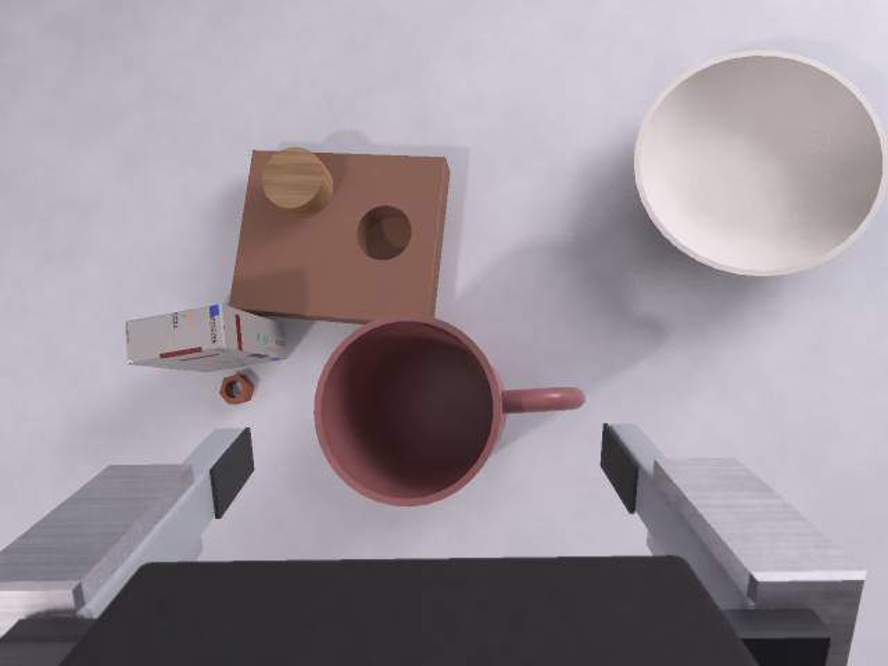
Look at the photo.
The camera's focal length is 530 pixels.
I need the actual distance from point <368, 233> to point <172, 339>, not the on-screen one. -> 0.123 metres
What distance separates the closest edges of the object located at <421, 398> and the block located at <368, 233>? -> 0.005 metres
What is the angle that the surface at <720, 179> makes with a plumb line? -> 90°
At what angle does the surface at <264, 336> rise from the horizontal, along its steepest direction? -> 90°
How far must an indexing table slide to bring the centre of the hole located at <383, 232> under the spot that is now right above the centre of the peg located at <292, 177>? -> 0.055 metres
